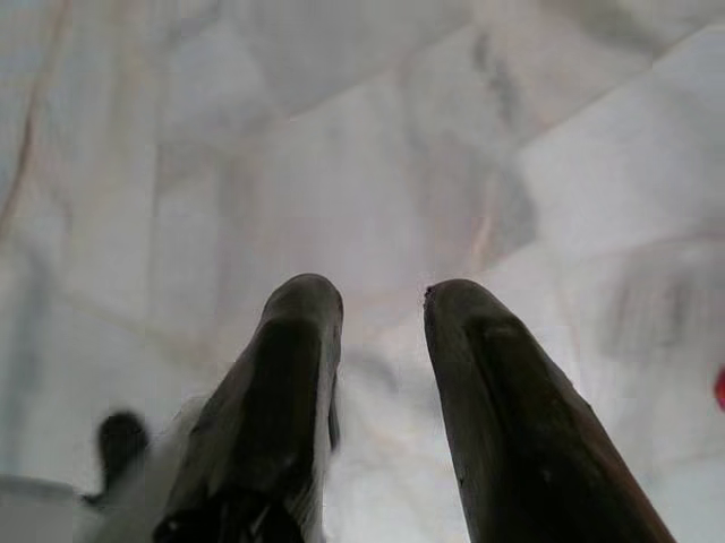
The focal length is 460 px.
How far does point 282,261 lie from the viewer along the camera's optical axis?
646 mm

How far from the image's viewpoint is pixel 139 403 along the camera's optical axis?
63.9 centimetres

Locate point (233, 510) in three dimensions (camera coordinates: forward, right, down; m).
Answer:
(0.068, -0.019, 0.037)

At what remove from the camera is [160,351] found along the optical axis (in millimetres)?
641

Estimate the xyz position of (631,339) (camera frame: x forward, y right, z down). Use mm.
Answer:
(649, 390, 106)

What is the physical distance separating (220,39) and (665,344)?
0.817m

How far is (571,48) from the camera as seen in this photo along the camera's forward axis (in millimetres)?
713

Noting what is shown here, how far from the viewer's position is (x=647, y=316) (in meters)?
0.651

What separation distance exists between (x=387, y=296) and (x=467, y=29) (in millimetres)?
418

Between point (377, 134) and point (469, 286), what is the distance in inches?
23.54

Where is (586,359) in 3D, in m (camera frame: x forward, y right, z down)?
(0.645, 0.323, 0.133)

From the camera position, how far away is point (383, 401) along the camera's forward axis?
2.086 ft

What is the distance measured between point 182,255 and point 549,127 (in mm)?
565

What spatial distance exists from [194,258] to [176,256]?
0.086 ft

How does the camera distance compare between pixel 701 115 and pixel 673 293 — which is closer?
pixel 673 293

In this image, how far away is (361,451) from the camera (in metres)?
0.633

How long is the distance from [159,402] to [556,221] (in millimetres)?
620

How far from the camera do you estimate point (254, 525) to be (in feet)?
0.215

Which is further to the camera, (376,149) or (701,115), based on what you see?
(701,115)

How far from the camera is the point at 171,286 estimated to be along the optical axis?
0.645 meters
